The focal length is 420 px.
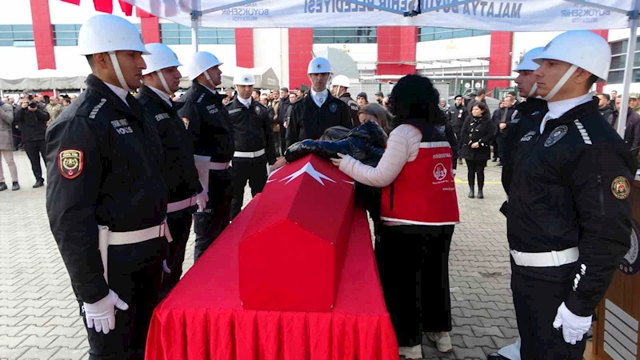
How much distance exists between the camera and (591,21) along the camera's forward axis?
451cm

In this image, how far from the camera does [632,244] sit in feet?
7.23

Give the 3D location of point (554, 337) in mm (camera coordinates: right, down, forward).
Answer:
(1006, 676, 1787)

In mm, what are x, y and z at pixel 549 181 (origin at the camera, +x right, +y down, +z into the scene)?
(944, 5, 1713)

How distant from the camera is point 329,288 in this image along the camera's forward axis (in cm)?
157

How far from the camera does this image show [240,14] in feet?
14.7

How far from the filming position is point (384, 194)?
8.38 feet

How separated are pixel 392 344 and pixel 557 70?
4.32ft

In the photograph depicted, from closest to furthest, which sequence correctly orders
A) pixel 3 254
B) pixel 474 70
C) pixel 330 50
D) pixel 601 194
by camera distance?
pixel 601 194, pixel 3 254, pixel 330 50, pixel 474 70

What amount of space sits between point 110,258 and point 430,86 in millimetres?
1899

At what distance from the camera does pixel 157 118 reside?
2.87m

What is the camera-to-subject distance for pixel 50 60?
24.7m

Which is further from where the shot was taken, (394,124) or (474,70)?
(474,70)

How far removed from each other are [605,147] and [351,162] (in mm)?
1312

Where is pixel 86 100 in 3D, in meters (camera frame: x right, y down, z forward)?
(-1.03, -0.35, 1.83)

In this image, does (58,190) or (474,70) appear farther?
(474,70)

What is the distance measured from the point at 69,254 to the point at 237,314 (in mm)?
723

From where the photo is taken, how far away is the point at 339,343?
1.60 m

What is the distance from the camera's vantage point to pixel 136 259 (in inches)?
77.0

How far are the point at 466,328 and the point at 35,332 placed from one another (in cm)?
333

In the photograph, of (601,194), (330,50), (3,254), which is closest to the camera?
(601,194)

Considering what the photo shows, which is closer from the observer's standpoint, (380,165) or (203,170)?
(380,165)

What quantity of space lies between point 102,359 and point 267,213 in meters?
1.07
